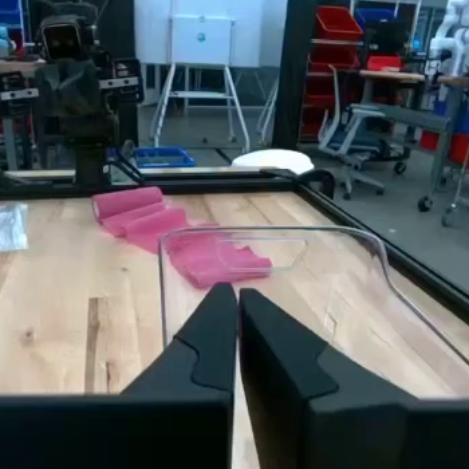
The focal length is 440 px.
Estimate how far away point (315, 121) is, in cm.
422.8
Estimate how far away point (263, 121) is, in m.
4.811
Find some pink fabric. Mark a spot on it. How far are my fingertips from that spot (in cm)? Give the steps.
Where the fingertips would meet: at (238, 304), depth ≈ 10.9 cm
Pink fabric: at (111, 203), depth ≈ 62.7 cm
Ahead = object depth − fingertip depth = 62.7 − 10.9 = 51.8 cm
Right of the fingertips ≈ -13.2 cm
Down from the fingertips ≈ -5.8 cm
Total distance = √(ahead² + right² + down²) = √(51.8² + (-13.2)² + (-5.8)²) = 53.8 cm
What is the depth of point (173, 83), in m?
4.744
